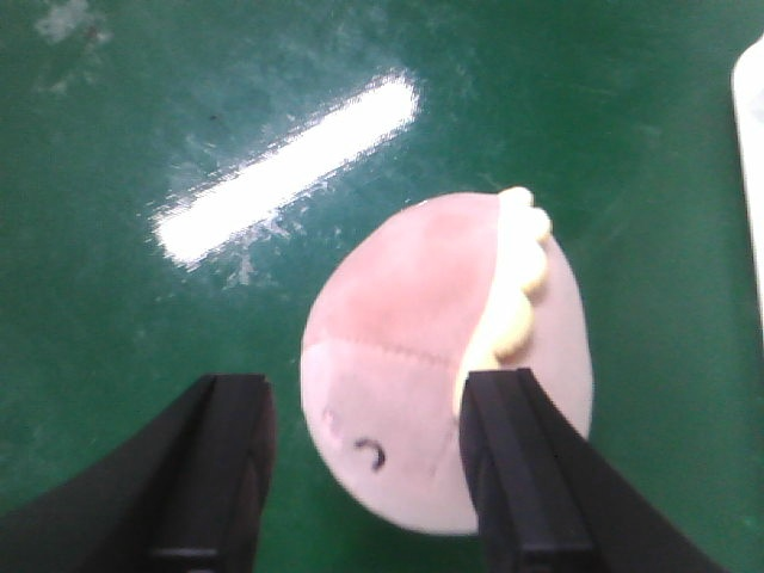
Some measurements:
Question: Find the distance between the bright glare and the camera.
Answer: 236 millimeters

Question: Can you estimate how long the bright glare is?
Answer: 120 millimeters

